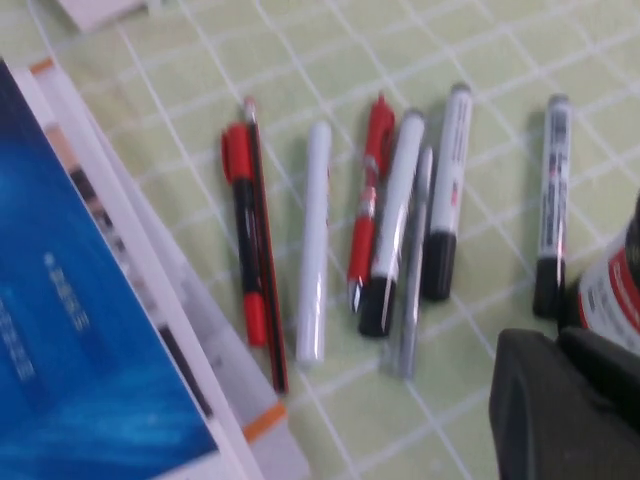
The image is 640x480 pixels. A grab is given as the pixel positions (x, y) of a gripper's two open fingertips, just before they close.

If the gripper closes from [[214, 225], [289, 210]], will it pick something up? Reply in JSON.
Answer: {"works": true}

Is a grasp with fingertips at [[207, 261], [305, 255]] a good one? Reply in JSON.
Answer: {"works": false, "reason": "blocked"}

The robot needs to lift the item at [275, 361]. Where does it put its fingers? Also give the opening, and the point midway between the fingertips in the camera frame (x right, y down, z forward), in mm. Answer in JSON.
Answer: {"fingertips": [[218, 238], [288, 230]], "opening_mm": 41, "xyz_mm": [-34, -8, 346]}

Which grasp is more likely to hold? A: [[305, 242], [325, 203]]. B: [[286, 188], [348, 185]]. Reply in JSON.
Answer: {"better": "B", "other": "too_narrow"}

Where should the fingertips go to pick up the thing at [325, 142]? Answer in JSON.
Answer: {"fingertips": [[290, 224], [340, 220]]}

